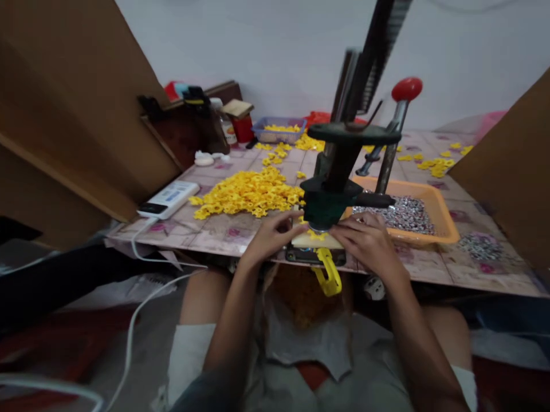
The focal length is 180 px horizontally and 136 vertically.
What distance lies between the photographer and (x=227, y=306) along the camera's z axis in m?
0.31

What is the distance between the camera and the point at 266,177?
0.50 meters

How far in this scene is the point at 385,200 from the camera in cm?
24.5

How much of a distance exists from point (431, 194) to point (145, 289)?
4.136 feet

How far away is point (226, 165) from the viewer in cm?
63.6

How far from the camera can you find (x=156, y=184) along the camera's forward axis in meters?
0.52

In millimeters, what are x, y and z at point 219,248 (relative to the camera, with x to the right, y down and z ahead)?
(-111, 116, 385)

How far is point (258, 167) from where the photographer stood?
0.61 m

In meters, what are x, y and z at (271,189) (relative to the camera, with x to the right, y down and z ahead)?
(-0.007, -0.057, 0.460)

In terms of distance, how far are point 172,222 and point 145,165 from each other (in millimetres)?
195

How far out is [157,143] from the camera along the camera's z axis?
1.641ft

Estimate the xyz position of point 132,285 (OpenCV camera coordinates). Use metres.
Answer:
(-0.640, 0.482, 0.905)

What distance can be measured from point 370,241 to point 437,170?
543 millimetres

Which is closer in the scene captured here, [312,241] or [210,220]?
[312,241]

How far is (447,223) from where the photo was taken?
0.32 meters

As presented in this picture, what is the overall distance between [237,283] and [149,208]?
0.31 m

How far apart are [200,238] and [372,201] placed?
35.6cm

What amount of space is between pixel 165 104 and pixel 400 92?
560 millimetres

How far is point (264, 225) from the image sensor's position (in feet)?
1.09
